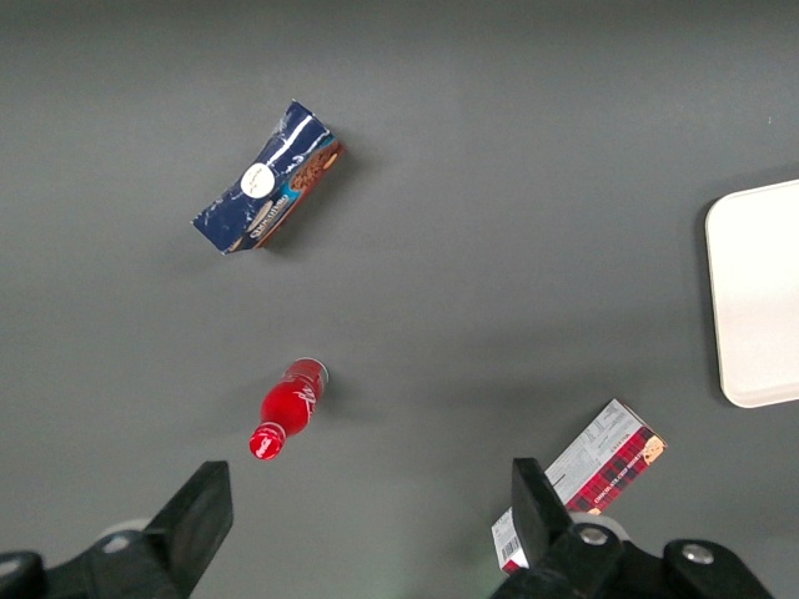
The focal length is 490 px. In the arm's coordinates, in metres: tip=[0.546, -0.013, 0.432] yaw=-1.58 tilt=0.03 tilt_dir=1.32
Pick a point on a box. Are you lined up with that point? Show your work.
Box: at (301, 150)
Going straight down, the gripper lands at: (400, 292)
Gap right in the image ~ -0.079 m
Gap up in the image ~ 0.144 m
Image right, in the arm's axes = (cos(yaw), sin(yaw)) = (cos(-1.58), sin(-1.58)) = (-0.009, -1.000)
Image up, in the arm's axes = (-sin(yaw), cos(yaw)) = (1.000, -0.009)
Move = gap right * image right + gap up * image up = -0.079 * (-0.009, -1.000) + 0.144 * (1.000, -0.009) = (0.145, 0.078) m
Target = tip + move = (0.546, -0.013) + (0.145, 0.078) = (0.691, 0.065) m
Distance to move = sqrt(0.145**2 + 0.078**2) = 0.165 m
Lined up (within 0.02 m)? 0.165 >= 0.02, so no
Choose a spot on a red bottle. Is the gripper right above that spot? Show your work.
Red bottle: at (290, 404)
Going straight down, the gripper lands at: (400, 292)
Gap right in the image ~ -0.102 m
Gap up in the image ~ -0.086 m
Image right, in the arm's axes = (cos(yaw), sin(yaw)) = (cos(-1.58), sin(-1.58)) = (-0.009, -1.000)
Image up, in the arm's axes = (-sin(yaw), cos(yaw)) = (1.000, -0.009)
Move = gap right * image right + gap up * image up = -0.102 * (-0.009, -1.000) + (-0.086) * (1.000, -0.009) = (-0.085, 0.103) m
Target = tip + move = (0.546, -0.013) + (-0.085, 0.103) = (0.461, 0.090) m
Distance to move = sqrt((-0.085)**2 + 0.103**2) = 0.134 m
Lined up (within 0.02 m)? 0.134 >= 0.02, so no
